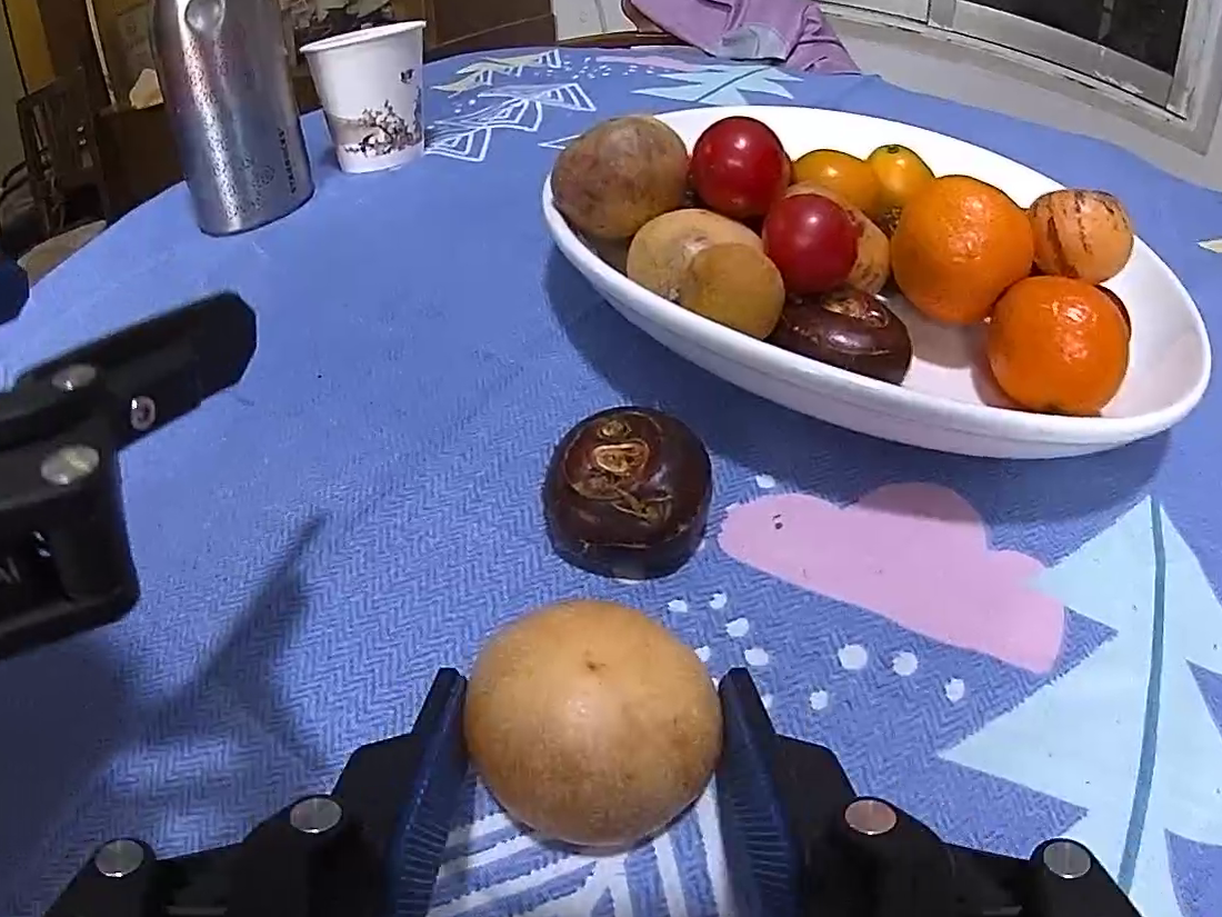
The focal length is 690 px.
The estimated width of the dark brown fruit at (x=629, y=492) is 3.6 centimetres.
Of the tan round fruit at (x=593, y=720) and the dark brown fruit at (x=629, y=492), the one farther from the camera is the dark brown fruit.
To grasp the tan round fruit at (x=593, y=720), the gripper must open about 4.1 centimetres.
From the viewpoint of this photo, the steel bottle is 24.4 centimetres away.
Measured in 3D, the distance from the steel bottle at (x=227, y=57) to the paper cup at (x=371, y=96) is 8.9 centimetres.
